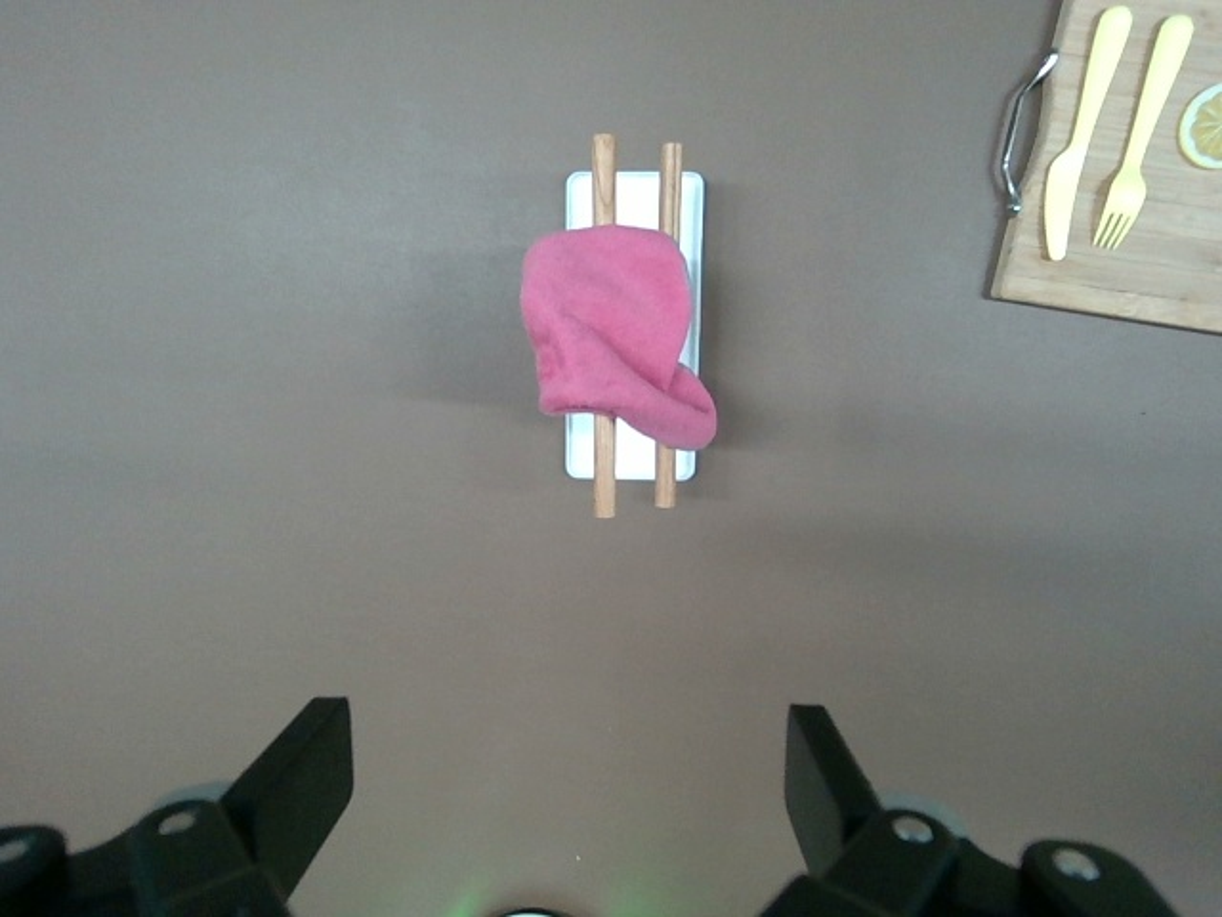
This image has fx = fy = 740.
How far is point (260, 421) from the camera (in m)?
0.621
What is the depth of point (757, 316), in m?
0.589
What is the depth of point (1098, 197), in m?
0.545
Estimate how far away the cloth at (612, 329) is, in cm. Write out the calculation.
Real size ≈ 12.2 cm
Opposite edges: (594, 228), (630, 425)
Size in the image = √((630 - 594)² + (425 - 228)²) = 200 px
Depth = focal length · real size / size in the image = 740 · 12.2 / 200 = 45.1 cm
